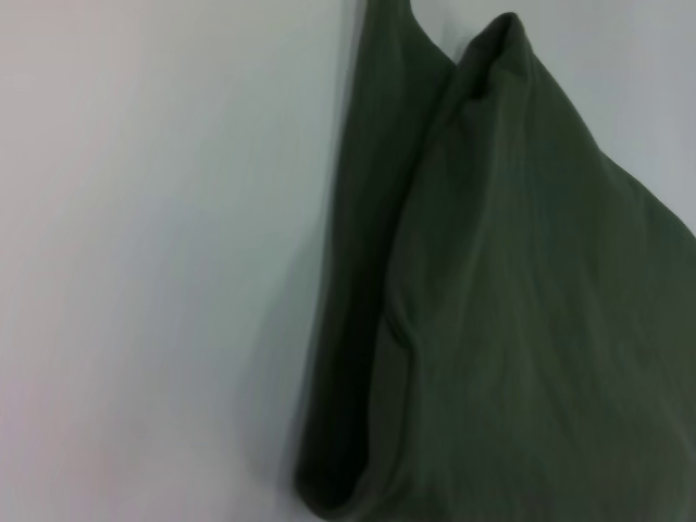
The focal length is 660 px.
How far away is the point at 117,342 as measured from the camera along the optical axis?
164 millimetres

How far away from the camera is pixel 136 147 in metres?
0.180

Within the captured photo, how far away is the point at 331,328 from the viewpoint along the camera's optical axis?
220 mm

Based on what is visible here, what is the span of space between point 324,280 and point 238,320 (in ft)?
0.130

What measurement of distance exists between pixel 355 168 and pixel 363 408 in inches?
3.47

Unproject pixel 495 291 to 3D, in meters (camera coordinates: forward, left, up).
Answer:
(0.286, -0.066, -0.012)

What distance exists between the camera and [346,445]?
0.213 metres

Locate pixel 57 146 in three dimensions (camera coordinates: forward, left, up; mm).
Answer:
(163, 69, 29)

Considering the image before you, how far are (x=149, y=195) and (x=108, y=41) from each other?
0.043 meters

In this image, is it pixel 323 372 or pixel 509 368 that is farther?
pixel 509 368

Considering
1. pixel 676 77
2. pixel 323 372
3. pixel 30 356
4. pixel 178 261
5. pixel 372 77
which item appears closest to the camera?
pixel 30 356

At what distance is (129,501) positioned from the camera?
157 millimetres

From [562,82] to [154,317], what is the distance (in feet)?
1.119

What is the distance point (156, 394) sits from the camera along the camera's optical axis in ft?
0.554

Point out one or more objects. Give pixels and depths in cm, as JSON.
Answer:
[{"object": "shirt", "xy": [522, 325], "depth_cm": 30.1}]

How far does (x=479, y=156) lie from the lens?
0.276 meters

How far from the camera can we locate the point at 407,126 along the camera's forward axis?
0.901 feet

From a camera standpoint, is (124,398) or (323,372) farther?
(323,372)
